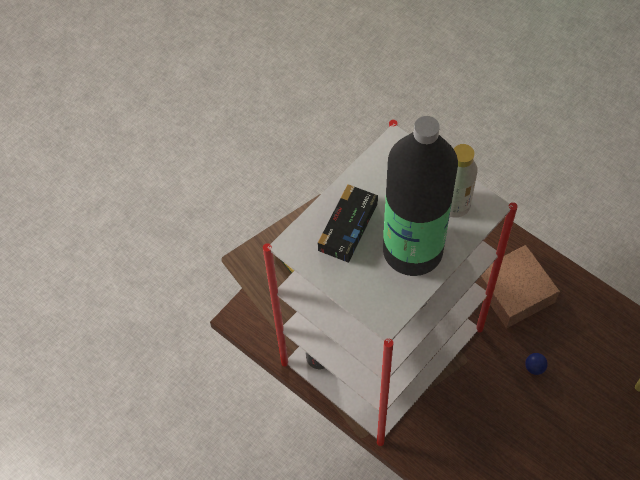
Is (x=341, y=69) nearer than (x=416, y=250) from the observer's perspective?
No

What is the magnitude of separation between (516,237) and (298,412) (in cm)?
77.7

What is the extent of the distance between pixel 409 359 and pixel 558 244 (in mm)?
1092

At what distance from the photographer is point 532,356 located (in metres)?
1.859

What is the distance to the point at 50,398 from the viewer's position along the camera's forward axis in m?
2.533

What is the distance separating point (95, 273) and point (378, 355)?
1308mm

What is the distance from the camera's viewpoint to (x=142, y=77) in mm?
2995

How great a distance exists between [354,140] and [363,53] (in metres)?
0.307

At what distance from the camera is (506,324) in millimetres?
1914

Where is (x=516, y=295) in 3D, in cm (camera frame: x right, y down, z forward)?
(36.3, 10.2, 190.1)

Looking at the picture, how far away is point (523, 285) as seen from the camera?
1.910 metres

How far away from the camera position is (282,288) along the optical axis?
1.637 meters

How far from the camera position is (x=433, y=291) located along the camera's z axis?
4.796ft

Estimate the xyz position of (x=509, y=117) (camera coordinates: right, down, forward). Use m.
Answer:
(0.533, -0.344, 2.894)

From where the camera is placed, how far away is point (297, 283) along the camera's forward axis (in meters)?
1.640

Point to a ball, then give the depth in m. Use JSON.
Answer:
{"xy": [536, 363], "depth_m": 1.849}

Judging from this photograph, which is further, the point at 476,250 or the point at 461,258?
the point at 476,250

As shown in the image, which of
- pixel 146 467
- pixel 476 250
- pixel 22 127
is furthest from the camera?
pixel 22 127
